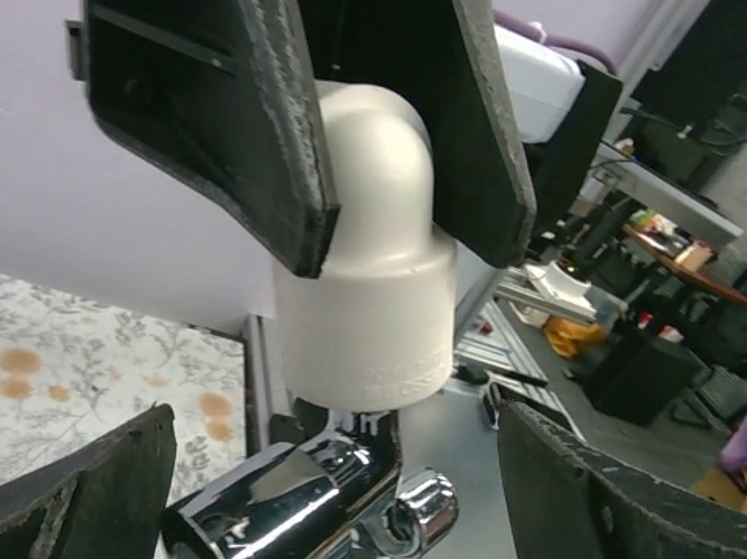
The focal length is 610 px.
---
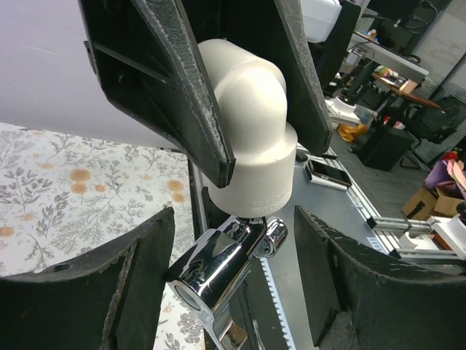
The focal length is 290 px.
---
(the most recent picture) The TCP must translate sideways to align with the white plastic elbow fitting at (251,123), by 0.7 cm to the right.
